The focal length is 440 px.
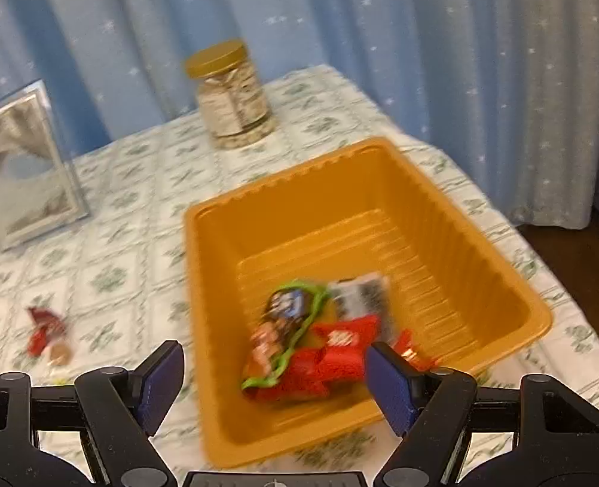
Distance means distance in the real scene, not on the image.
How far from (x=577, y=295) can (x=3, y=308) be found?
1.365m

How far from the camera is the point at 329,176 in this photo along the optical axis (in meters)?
0.428

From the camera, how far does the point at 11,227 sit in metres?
0.570

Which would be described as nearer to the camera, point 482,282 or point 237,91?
point 482,282

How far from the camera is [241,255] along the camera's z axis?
43.9cm

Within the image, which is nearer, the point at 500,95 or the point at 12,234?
the point at 12,234

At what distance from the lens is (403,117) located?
1018 millimetres

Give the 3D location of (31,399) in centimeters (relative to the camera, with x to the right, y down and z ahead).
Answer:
(-5.2, 3.1, 7.3)

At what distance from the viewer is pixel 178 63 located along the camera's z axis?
80.0 cm

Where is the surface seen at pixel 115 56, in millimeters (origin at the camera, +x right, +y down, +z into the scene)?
(-337, -347, 729)

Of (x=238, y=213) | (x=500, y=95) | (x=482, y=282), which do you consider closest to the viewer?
(x=482, y=282)

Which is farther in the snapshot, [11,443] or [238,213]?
[238,213]

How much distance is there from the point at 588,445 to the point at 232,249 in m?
0.394

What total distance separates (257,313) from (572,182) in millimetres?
1212

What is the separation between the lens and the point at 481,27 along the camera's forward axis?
0.848m

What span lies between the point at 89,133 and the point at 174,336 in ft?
2.092

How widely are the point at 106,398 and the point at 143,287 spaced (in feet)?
1.293

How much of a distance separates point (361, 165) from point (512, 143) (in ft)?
3.075

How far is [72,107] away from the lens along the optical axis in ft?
2.655

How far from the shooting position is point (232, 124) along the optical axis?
607 millimetres

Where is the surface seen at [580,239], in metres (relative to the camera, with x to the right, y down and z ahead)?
(0.925, -0.014, 1.269)

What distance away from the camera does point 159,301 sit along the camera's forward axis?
429 millimetres

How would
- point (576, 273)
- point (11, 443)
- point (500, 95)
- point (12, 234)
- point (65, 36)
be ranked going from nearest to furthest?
point (11, 443)
point (12, 234)
point (65, 36)
point (500, 95)
point (576, 273)
